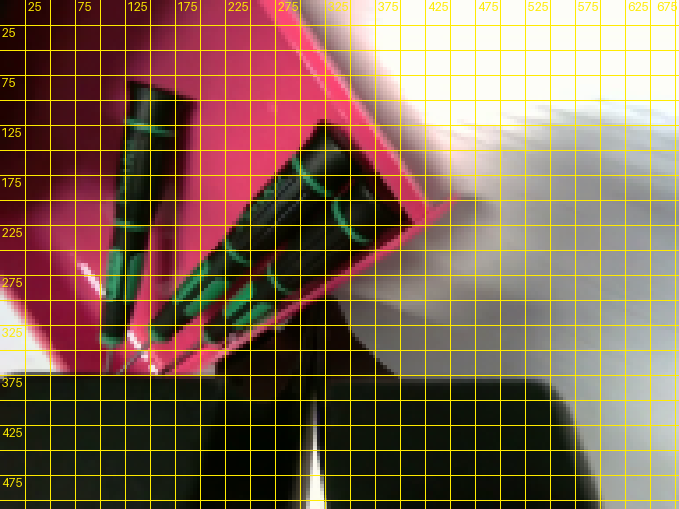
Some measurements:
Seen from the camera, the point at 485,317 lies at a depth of 128mm.
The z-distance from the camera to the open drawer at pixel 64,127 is 161mm.
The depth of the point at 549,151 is 110mm.
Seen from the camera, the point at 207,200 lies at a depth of 150mm.
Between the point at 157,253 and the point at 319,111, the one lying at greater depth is the point at 157,253.
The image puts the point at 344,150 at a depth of 109mm.
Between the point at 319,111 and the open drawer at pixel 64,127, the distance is 108mm.
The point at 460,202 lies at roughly 123mm from the camera.
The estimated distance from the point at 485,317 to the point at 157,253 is 127mm.
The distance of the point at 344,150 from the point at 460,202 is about 39mm.
